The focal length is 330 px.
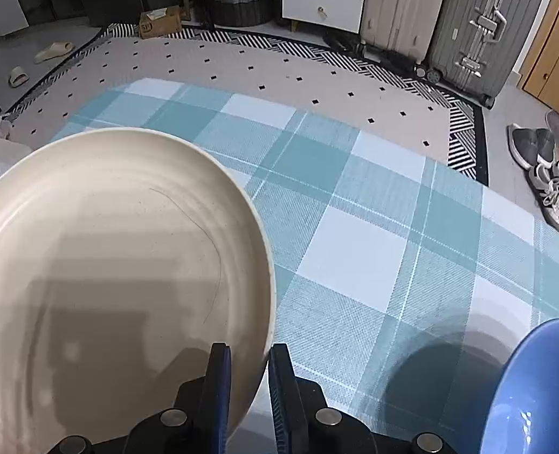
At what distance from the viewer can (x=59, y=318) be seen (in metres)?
0.153

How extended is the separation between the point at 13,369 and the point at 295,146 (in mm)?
330

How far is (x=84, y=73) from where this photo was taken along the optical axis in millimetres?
1357

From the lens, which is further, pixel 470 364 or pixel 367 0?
pixel 367 0

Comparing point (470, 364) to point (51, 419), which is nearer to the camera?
point (51, 419)

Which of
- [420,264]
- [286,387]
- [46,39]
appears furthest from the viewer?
[46,39]

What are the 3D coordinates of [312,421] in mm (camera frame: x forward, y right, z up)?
(72, 9, -48)

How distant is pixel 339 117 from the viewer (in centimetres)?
116.6

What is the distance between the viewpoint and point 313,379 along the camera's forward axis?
0.764ft

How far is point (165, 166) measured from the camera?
0.176m

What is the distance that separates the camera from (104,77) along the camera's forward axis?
1.314m

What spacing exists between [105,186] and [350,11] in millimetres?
1581

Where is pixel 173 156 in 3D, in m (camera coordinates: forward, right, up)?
(0.175, -0.058, 0.040)

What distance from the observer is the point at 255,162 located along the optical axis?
0.344 meters

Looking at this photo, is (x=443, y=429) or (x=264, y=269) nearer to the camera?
(x=264, y=269)

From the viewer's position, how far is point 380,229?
1.009 ft

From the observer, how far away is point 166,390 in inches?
5.47

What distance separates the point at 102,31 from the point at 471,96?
2.135 meters

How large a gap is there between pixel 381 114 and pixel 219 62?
2.426ft

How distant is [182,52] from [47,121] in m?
0.713

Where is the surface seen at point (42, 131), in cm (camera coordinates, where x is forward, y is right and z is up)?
(113.5, -101.2, 46.3)

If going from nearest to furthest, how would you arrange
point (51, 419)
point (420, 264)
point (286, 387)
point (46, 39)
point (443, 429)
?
1. point (286, 387)
2. point (51, 419)
3. point (443, 429)
4. point (420, 264)
5. point (46, 39)

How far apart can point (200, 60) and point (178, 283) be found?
147.2 cm
